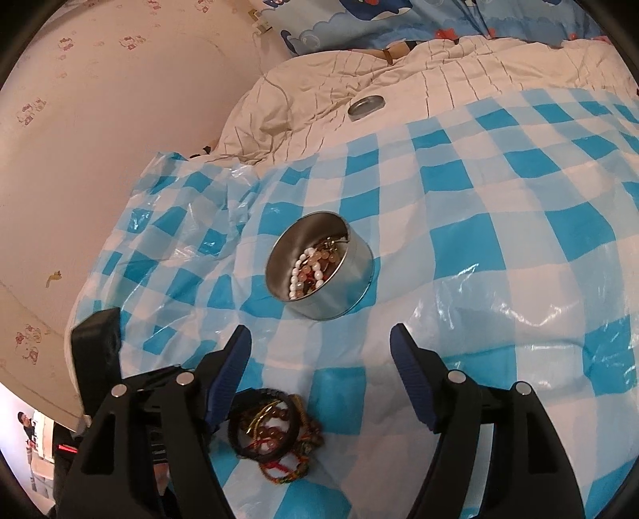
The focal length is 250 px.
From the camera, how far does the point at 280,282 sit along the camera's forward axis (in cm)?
26.0

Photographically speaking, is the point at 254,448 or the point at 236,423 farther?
the point at 236,423

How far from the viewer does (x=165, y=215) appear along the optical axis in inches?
15.61

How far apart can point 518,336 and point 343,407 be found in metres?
0.137

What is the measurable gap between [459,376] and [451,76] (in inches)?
25.70

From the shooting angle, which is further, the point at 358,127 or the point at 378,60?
the point at 378,60

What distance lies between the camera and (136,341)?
31.8 cm

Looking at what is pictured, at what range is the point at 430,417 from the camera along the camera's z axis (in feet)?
0.211

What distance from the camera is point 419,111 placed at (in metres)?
0.386

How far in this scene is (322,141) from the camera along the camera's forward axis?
1.651 feet

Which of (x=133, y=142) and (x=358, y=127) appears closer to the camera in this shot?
(x=358, y=127)

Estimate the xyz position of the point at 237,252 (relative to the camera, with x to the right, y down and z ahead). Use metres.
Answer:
(-0.119, -0.022, 0.339)

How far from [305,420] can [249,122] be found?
75.8 cm

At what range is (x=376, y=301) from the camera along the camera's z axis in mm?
205

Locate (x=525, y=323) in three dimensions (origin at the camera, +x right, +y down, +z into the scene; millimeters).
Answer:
(134, 37, 115)

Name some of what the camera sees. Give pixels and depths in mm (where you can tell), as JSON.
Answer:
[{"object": "wall", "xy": [100, 120]}, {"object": "cream quilt", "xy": [320, 80], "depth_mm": 697}, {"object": "tin", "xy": [340, 296], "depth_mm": 211}]

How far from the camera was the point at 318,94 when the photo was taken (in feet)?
2.176

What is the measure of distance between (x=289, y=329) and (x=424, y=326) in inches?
5.58
